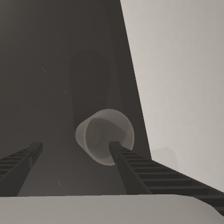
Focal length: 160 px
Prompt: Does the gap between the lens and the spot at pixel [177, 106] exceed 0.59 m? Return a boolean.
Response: True

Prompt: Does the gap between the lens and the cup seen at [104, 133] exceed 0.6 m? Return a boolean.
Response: False

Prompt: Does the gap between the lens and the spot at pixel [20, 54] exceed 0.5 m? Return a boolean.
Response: False

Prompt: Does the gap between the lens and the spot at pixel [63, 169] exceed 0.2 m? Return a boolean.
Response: True

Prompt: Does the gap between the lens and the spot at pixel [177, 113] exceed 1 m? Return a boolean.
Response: True

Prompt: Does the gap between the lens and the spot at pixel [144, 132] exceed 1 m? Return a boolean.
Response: False

